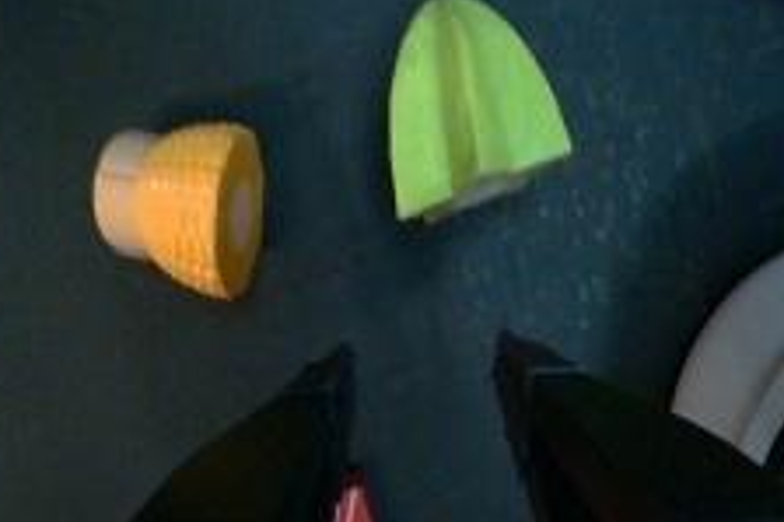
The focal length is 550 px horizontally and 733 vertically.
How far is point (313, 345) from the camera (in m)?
0.194
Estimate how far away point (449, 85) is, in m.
0.146
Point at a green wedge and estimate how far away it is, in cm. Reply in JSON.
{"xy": [474, 110], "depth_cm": 14.2}
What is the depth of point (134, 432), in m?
0.196
